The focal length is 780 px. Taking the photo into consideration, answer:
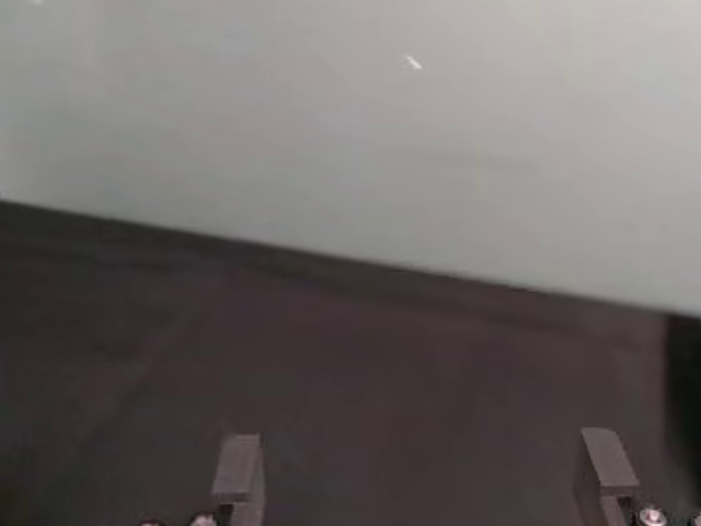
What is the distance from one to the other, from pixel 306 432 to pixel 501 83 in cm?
41.0

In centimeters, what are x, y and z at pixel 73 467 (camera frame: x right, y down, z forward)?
(-11.7, 8.7, 33.8)

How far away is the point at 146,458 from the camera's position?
343mm

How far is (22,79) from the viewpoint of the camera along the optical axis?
844mm

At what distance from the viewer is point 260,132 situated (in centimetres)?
77.0

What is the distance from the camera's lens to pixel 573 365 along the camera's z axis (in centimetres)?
39.0

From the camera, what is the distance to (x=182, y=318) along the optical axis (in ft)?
1.406

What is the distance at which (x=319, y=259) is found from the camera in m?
0.477

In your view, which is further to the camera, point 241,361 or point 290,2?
point 290,2

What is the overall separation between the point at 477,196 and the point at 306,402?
1.307 feet

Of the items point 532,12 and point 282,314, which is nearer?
point 282,314

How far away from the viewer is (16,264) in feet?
1.565

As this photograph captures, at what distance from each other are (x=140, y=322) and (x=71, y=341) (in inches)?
1.43

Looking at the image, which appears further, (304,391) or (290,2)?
(290,2)

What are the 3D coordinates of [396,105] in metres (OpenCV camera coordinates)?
(0.043, -0.145, 0.703)

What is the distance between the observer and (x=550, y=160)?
0.678 metres

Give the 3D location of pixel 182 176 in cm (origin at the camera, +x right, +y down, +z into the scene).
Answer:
(-18.0, -9.4, 83.2)

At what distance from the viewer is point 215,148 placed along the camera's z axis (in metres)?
0.799

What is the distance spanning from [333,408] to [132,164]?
56.2 cm

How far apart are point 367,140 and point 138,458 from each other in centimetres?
45.2

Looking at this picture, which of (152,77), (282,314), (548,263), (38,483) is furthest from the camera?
(152,77)

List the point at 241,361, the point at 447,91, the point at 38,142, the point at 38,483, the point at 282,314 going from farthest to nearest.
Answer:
the point at 38,142
the point at 447,91
the point at 282,314
the point at 241,361
the point at 38,483

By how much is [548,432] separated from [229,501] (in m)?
0.222
